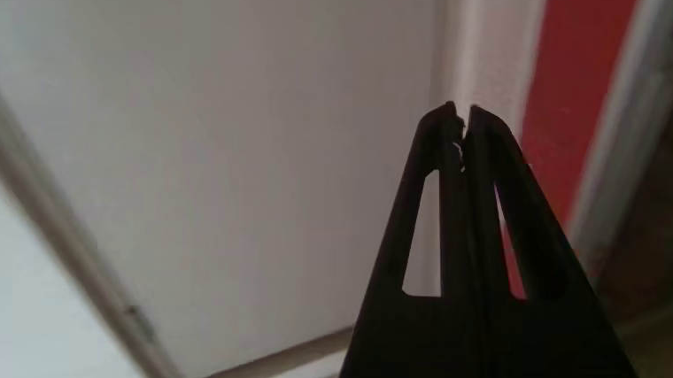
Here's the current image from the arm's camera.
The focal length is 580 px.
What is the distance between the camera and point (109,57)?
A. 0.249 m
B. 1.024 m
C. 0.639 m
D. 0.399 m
C.
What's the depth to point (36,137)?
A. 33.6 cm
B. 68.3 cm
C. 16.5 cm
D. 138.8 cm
B.
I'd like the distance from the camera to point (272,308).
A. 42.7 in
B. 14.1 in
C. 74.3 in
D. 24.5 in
A.
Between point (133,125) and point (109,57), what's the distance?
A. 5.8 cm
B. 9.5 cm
B.
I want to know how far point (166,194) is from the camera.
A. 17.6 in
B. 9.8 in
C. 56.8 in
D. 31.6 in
D.
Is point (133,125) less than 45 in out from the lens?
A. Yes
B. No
A.
